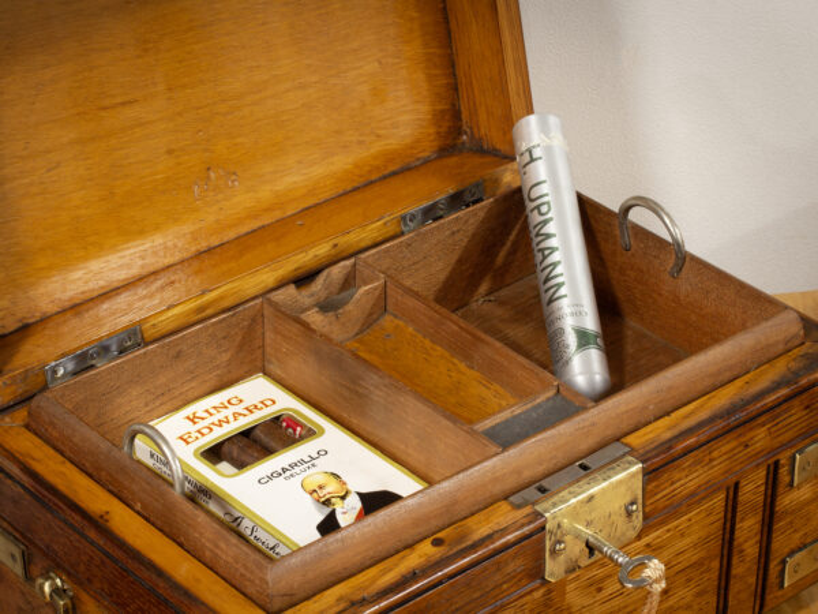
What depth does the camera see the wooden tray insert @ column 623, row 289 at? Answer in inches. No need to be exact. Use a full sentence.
The depth of the wooden tray insert @ column 623, row 289 is 35 in.
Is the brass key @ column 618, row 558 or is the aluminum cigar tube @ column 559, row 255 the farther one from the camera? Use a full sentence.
Between the brass key @ column 618, row 558 and the aluminum cigar tube @ column 559, row 255, the one lying at greater depth is the aluminum cigar tube.
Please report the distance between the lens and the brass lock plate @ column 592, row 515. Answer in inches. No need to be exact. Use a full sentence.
The distance from the camera to the brass lock plate @ column 592, row 515 is 28 in.
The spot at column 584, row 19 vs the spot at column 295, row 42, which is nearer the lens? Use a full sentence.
The nearer to the camera, of the spot at column 584, row 19 and the spot at column 295, row 42, is the spot at column 295, row 42.
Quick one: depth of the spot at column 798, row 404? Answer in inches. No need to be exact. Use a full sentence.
The z-distance from the camera to the spot at column 798, row 404 is 30 in.
